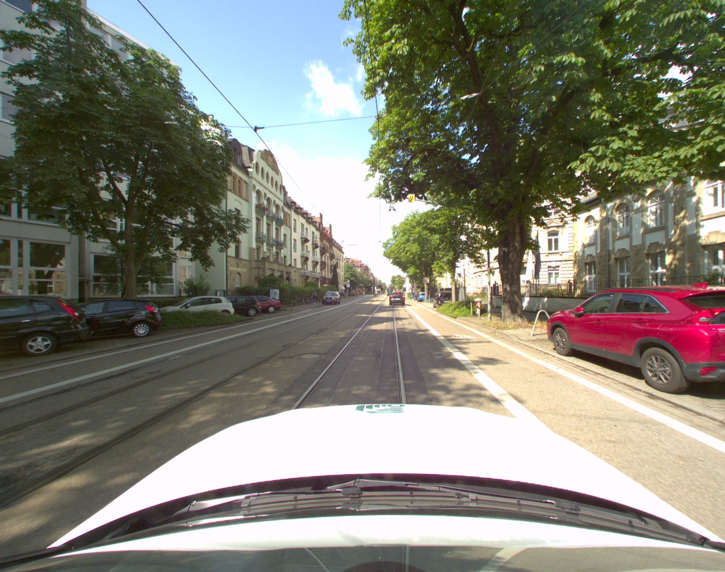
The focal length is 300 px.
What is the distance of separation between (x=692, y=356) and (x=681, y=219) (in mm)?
16511

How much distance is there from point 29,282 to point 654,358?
90.5 feet

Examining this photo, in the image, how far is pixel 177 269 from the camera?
24933mm

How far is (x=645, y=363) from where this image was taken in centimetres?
482

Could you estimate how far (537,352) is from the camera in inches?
302

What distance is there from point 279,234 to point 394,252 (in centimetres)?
1740

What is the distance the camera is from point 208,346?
9187 mm

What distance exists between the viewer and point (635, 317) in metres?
4.99

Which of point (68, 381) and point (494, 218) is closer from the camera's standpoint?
point (68, 381)

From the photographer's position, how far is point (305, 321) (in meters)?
15.9

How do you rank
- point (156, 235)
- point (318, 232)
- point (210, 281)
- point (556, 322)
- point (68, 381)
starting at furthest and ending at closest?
point (318, 232) → point (210, 281) → point (156, 235) → point (556, 322) → point (68, 381)

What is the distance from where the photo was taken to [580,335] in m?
6.43

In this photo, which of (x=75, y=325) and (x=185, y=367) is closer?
(x=185, y=367)

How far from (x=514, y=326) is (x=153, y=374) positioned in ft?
37.0

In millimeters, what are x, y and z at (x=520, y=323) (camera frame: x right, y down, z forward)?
(6291, 1457, 11620)

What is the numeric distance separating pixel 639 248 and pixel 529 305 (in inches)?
277

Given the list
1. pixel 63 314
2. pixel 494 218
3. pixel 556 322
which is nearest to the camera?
pixel 556 322

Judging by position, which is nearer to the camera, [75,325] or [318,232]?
[75,325]

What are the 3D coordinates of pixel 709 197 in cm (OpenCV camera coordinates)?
(1694, -427, 1395)

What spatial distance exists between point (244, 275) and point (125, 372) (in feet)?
100

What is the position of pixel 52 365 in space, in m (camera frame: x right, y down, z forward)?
(-7.13, 1.81, 7.27)

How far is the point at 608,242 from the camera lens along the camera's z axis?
19.9m

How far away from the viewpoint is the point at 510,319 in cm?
1209
